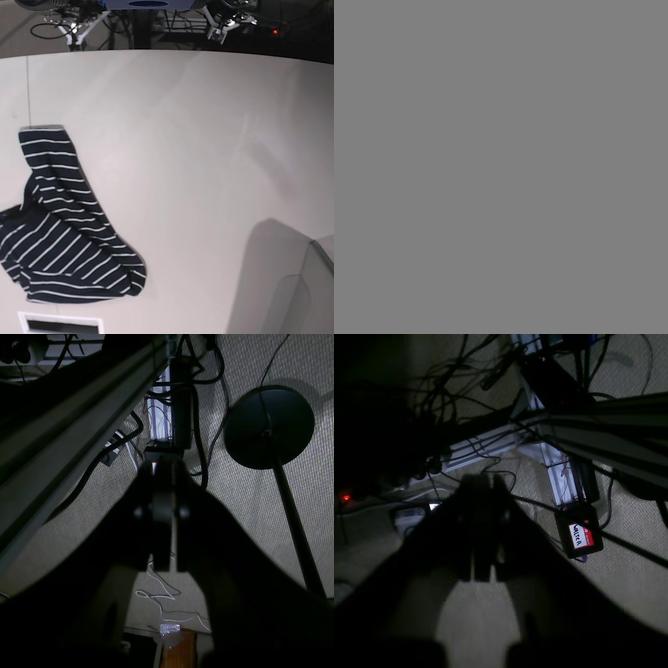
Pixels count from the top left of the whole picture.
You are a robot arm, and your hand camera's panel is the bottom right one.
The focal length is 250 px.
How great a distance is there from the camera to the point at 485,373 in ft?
2.022

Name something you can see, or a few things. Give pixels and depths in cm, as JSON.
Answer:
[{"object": "white label", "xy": [580, 536], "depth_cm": 68.0}]

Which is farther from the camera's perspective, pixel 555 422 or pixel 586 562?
pixel 586 562

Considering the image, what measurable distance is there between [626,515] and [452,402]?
570 mm

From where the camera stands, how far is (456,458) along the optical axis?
0.613 meters

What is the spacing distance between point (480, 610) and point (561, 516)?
0.436 m

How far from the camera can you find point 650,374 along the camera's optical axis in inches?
25.91

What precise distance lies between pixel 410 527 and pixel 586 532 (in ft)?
1.581

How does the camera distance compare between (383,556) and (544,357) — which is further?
(383,556)

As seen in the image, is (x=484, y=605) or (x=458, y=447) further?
(x=484, y=605)

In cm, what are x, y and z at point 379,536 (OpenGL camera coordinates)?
(-36.3, -10.6, -72.3)

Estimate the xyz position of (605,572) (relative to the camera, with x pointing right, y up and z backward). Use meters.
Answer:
(0.324, -0.224, -0.812)

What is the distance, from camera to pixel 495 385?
0.625 meters

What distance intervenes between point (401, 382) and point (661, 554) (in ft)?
2.885

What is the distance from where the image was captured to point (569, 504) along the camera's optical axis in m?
0.678

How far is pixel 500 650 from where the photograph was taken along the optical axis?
2.992 feet

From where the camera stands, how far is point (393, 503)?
27.23 inches

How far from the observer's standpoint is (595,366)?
648mm
